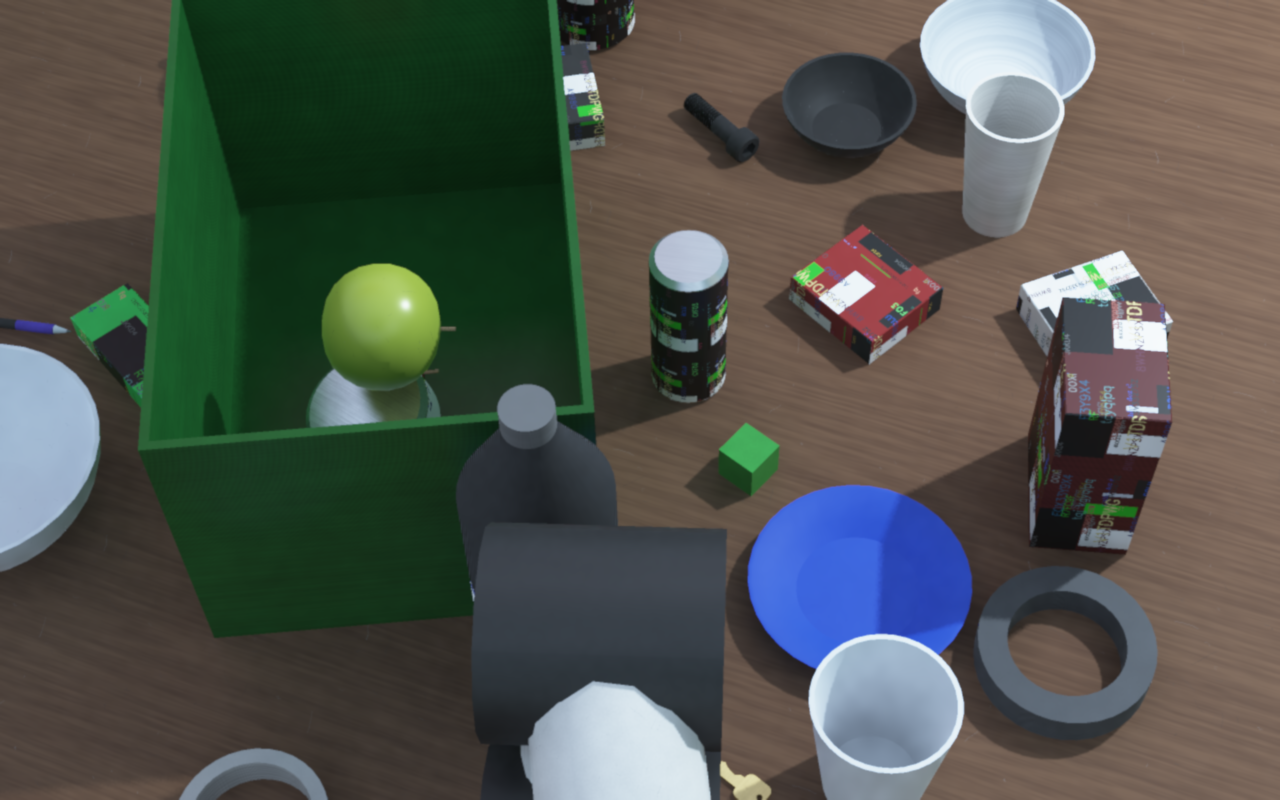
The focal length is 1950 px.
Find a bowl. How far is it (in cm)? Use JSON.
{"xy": [849, 104], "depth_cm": 155.1}
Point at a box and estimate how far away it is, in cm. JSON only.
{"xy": [865, 293], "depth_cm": 140.9}
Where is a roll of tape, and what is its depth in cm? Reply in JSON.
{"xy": [1046, 704], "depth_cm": 121.8}
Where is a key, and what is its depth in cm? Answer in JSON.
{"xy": [745, 785], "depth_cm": 121.3}
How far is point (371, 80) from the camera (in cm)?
140.3
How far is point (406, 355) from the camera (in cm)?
122.8
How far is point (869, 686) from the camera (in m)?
1.190
